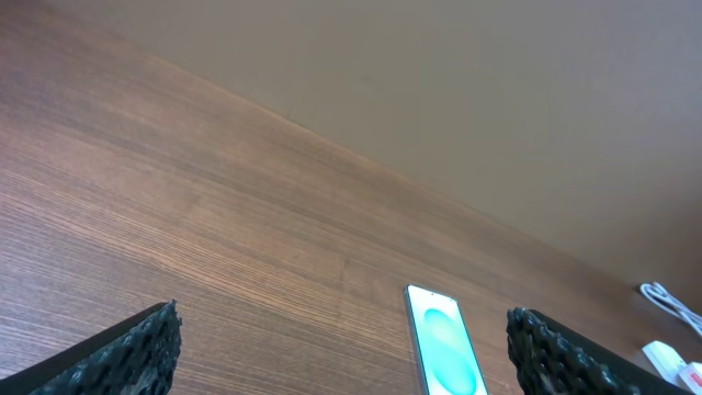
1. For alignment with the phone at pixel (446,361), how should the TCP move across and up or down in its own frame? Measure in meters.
right by 0.090 m and down by 0.212 m
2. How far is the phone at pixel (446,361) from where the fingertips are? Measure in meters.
about 0.281 m
